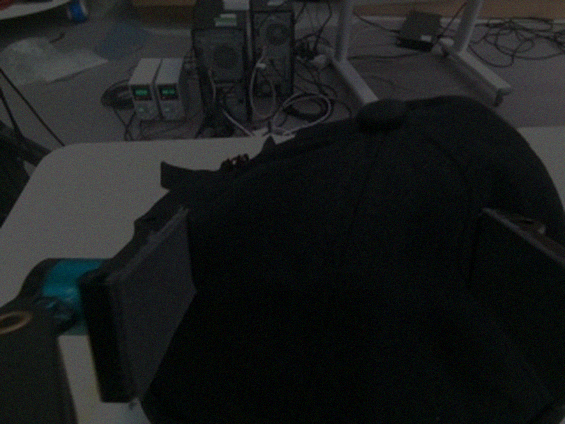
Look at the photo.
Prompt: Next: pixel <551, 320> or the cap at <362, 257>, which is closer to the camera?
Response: pixel <551, 320>

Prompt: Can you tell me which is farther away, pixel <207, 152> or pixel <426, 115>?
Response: pixel <207, 152>

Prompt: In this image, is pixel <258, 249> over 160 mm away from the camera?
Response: Nope.

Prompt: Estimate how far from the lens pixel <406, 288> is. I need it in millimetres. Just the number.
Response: 110

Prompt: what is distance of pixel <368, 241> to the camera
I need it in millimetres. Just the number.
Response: 98

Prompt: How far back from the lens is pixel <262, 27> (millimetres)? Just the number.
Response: 1338

